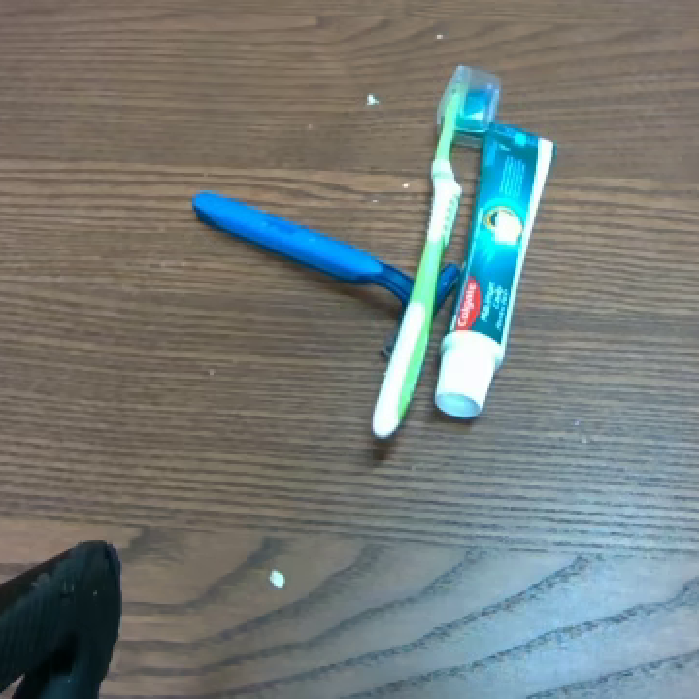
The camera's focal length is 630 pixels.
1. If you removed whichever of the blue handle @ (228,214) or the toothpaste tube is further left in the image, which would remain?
The toothpaste tube.
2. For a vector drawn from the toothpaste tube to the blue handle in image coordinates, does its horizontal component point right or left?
Left.
